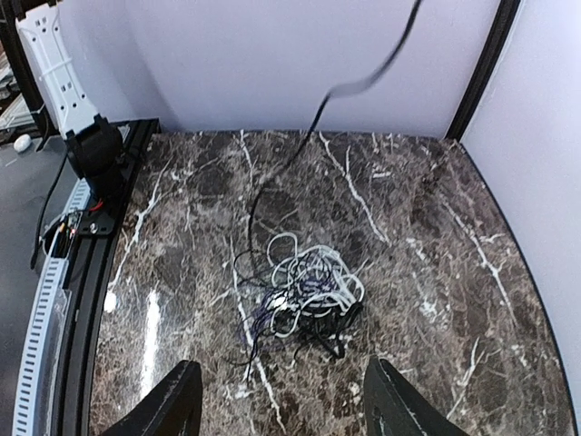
Input: What's the distance from my viewpoint to the point at 262,173? Roughly is fine. Reply in plain English.
Output: Roughly 54 cm.
Input: Guess how far the point at 484,45 is from the lens. Roughly is fine. Reply in plain English.
Output: Somewhere near 51 cm.
Input: Need to know if the point at 351,372 is further from the camera than the point at 487,136. True or false?
Output: false
